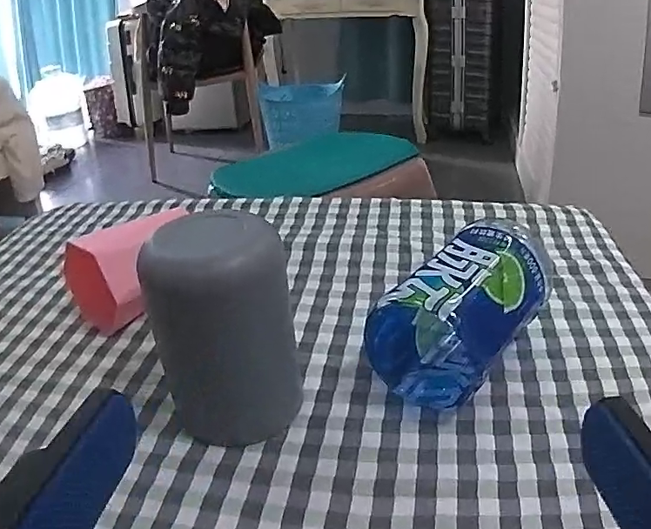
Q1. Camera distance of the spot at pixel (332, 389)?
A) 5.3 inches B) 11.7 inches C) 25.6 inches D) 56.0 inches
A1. B) 11.7 inches

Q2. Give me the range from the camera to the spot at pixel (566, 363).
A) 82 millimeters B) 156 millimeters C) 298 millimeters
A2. C) 298 millimeters

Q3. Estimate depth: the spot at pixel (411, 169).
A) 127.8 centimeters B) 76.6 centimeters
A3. B) 76.6 centimeters

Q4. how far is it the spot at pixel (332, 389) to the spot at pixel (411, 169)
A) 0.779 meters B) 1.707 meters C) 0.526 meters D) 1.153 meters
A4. C) 0.526 meters

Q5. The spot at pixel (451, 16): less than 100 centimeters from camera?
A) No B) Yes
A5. A) No

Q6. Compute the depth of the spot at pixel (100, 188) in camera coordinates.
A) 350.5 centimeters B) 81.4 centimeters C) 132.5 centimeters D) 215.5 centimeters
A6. D) 215.5 centimeters

